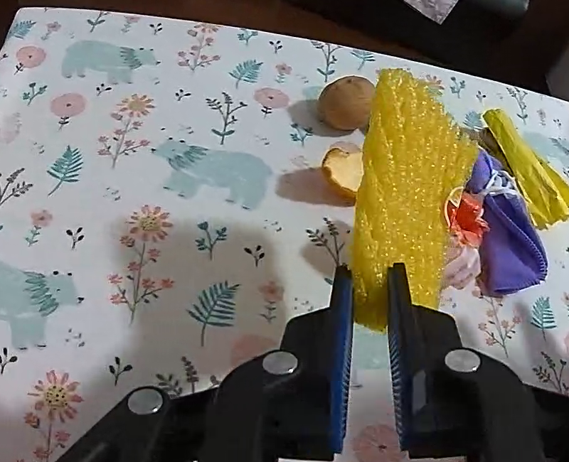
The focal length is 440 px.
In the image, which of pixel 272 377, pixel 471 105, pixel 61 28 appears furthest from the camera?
pixel 471 105

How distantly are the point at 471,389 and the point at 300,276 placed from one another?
14.0cm

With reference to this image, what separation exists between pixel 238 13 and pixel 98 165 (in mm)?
1226

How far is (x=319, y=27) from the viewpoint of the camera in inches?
51.10

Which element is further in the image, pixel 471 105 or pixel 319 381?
pixel 471 105

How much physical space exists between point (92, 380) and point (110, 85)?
0.579ft

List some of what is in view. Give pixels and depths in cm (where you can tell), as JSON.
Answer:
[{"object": "yellow foam-net sheet", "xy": [410, 177]}, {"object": "floral tablecloth", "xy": [106, 186], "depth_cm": 21.0}]

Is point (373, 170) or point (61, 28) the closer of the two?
point (373, 170)

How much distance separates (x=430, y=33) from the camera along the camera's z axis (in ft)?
4.040

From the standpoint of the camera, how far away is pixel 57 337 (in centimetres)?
16.2

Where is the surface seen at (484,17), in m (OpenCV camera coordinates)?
(0.595, -0.651, 1.123)

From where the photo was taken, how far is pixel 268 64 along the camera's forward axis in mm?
290

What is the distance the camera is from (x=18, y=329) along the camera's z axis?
0.159 m

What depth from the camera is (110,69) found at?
0.840ft

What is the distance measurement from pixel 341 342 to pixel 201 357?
10.2 centimetres

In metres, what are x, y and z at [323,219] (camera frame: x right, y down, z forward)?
(0.020, -0.006, 0.228)

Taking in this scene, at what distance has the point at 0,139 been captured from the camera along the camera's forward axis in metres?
0.207

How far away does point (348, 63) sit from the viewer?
0.306 metres
